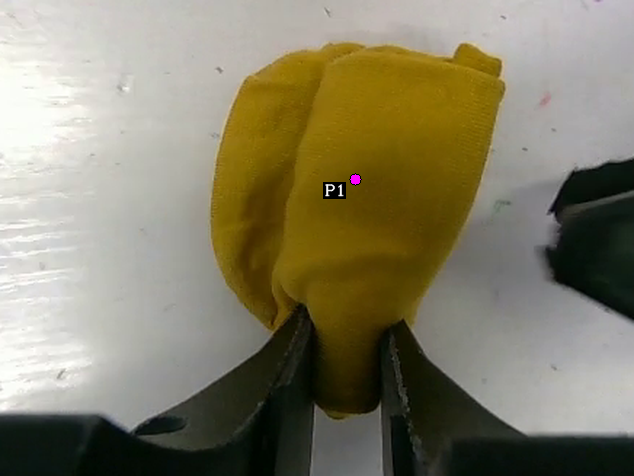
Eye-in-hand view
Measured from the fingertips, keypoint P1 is 4.0 centimeters away.
